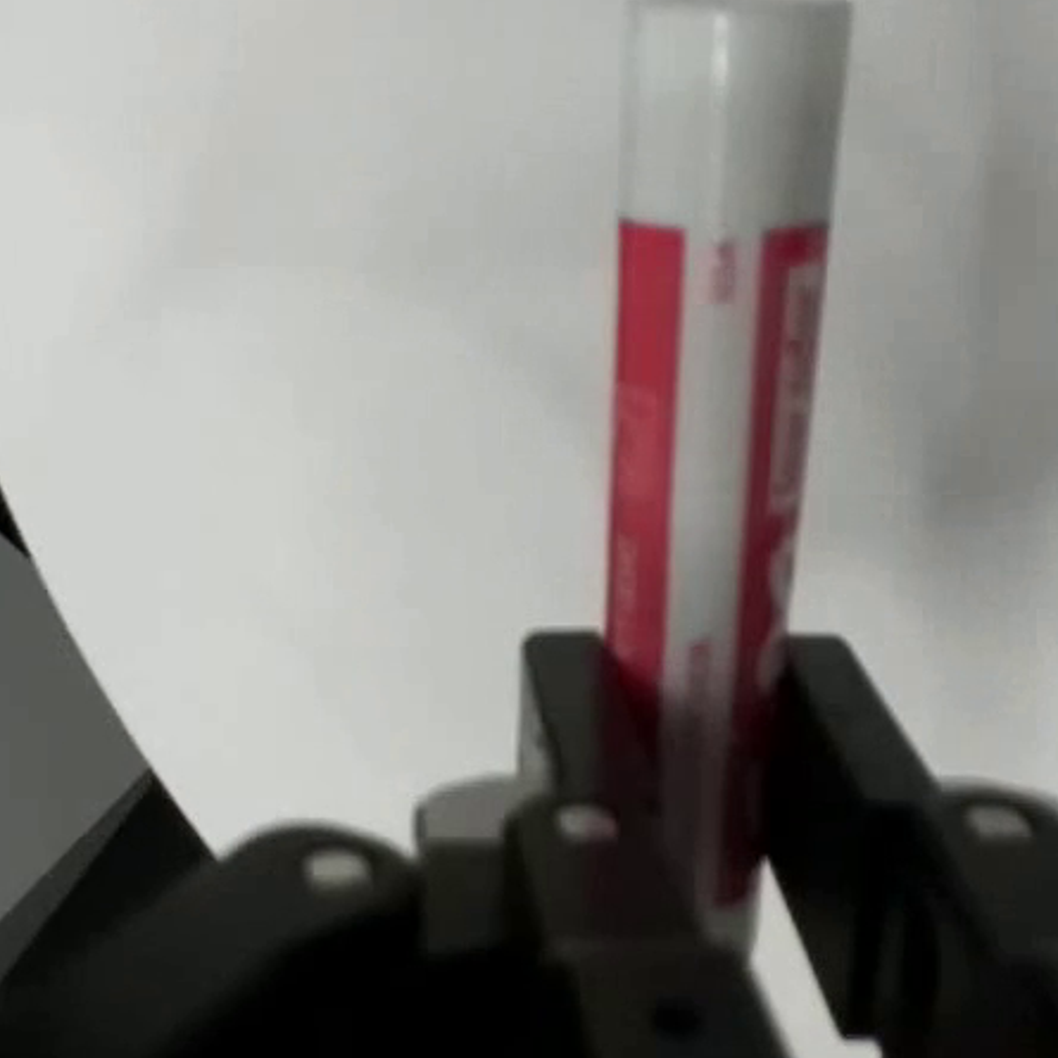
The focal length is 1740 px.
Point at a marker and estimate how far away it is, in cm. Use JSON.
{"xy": [726, 388], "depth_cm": 14.9}
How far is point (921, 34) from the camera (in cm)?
29.3
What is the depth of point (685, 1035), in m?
0.096
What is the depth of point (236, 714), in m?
0.438
